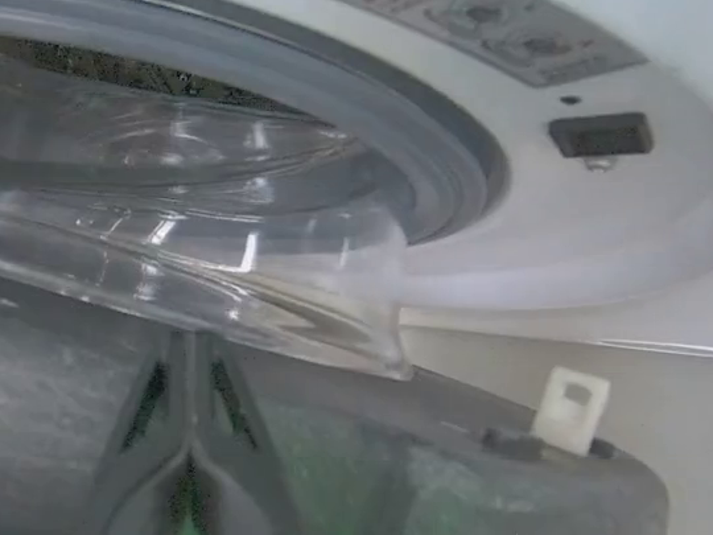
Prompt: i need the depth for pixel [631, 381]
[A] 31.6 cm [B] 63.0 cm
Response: B

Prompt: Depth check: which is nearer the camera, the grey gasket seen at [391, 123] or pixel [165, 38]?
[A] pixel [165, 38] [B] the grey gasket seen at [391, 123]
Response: A

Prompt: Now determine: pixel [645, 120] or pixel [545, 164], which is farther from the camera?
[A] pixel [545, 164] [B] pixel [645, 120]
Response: A

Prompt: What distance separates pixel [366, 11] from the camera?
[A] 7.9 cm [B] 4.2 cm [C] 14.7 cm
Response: C

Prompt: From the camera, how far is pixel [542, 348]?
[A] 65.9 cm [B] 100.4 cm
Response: A

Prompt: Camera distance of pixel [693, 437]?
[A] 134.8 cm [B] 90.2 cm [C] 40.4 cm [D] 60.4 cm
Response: D

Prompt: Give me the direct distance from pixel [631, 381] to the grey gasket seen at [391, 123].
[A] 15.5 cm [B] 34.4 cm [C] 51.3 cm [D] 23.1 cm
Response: C

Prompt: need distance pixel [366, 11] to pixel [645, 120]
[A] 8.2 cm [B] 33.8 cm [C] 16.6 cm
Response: A

